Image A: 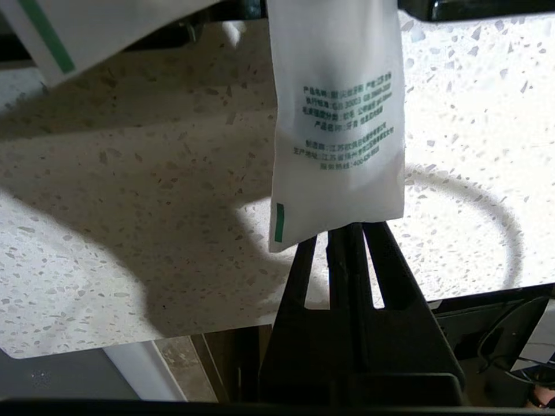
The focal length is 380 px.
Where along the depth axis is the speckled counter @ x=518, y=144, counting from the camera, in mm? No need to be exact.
158 millimeters.
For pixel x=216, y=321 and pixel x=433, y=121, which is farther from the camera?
Pixel x=216, y=321.
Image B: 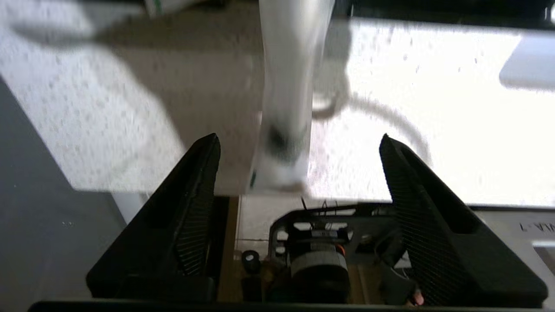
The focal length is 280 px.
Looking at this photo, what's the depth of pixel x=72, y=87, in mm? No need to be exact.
188 millimeters.
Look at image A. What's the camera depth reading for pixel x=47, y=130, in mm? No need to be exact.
141 millimeters.
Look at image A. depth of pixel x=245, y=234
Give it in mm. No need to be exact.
179 millimeters.
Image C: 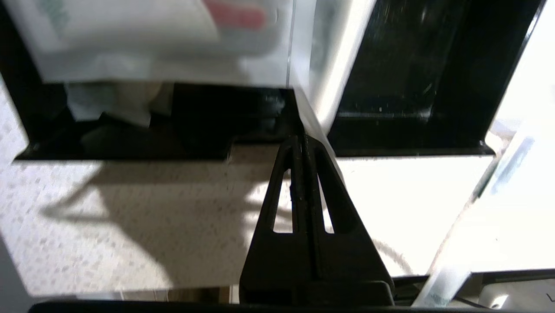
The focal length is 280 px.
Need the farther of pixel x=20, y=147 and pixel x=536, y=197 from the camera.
Pixel x=536, y=197.
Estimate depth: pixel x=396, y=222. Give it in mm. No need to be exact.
216 millimeters.
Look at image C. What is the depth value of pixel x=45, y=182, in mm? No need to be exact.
171 millimeters.
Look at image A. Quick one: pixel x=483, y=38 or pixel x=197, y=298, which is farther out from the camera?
Pixel x=197, y=298.
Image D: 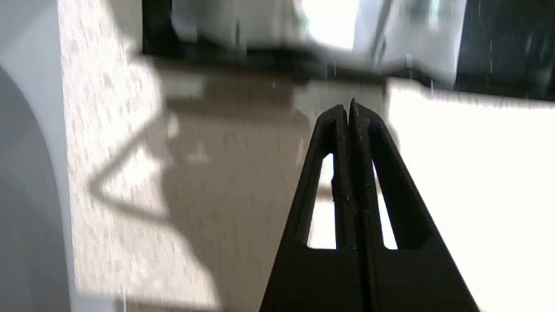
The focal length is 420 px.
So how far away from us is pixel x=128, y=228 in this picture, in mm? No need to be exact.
278 millimeters.
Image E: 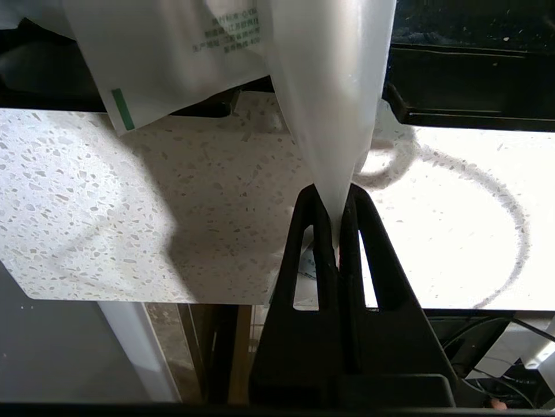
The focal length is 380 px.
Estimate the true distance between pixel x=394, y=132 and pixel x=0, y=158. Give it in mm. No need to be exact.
179 millimeters.
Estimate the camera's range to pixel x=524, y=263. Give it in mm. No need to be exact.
225 millimeters.
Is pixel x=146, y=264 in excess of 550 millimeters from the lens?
No.
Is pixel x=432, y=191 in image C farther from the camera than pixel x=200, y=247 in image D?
No.
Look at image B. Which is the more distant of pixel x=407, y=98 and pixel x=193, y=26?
Pixel x=407, y=98.
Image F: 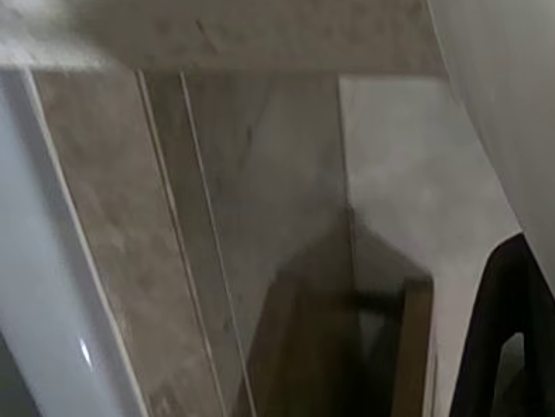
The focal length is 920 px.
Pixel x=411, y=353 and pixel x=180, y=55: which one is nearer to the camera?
Pixel x=180, y=55.
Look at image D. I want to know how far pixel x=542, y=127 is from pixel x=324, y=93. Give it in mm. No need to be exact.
126 millimeters.
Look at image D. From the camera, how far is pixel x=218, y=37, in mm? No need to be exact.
192 millimeters.
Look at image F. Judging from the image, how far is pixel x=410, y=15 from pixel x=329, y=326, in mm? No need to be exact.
717 millimeters.
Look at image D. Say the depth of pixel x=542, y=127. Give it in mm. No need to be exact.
226 millimeters.
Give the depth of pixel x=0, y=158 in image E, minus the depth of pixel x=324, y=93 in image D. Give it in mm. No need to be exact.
-52 millimeters.
